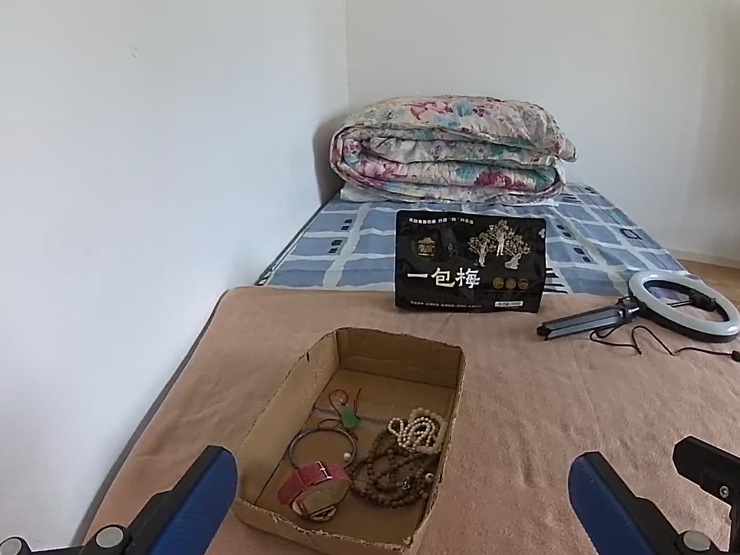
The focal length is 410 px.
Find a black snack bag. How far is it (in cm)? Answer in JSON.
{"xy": [457, 261], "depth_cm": 60.8}
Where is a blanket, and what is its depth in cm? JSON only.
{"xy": [421, 148], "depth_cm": 111.4}
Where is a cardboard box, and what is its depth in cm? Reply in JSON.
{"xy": [398, 374], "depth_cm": 50.2}
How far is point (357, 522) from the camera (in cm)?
33.7
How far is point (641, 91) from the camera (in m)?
1.28
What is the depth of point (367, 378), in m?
0.50
